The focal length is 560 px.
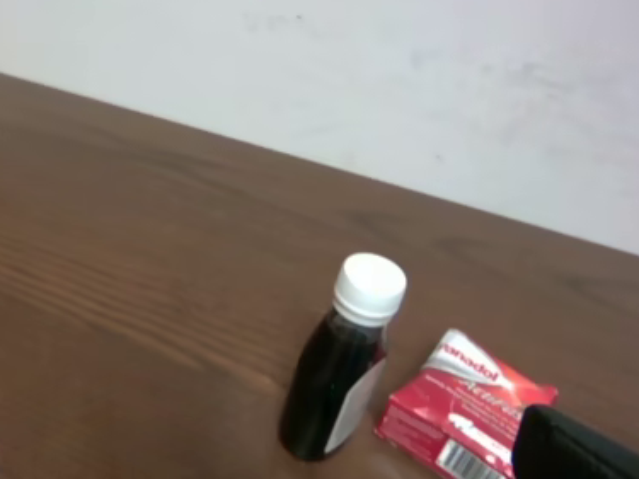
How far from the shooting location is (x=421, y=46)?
553 millimetres

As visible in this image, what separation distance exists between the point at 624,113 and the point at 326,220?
0.963 feet

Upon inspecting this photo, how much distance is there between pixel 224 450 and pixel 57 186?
29.3 cm

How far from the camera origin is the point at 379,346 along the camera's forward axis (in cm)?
26.8

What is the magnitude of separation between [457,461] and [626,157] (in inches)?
15.83

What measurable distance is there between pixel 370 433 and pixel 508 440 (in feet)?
0.24

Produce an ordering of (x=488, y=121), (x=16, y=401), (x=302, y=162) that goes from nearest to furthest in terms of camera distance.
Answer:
(x=16, y=401) < (x=488, y=121) < (x=302, y=162)

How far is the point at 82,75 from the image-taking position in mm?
618

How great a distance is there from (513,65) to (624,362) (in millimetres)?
278

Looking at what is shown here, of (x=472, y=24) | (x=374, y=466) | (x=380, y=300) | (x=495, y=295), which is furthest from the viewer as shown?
(x=472, y=24)

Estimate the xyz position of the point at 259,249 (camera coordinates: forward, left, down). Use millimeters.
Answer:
(454, 50, 8)

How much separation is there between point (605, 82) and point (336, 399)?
0.43 meters

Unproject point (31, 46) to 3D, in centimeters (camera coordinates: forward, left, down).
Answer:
(61.1, 34.0, -22.9)

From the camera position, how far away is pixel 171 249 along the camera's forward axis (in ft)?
1.39

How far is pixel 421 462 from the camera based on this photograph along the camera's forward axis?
0.31 meters

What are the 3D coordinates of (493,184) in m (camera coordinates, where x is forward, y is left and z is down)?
(0.607, -0.177, -0.057)

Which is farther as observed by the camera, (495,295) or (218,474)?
(495,295)

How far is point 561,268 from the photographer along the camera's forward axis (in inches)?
21.79

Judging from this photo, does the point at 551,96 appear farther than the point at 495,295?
Yes

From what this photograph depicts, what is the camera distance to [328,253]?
18.69 inches

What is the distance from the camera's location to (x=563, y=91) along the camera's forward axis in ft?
1.82

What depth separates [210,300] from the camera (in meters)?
0.38

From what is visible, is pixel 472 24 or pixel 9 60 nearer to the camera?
pixel 472 24
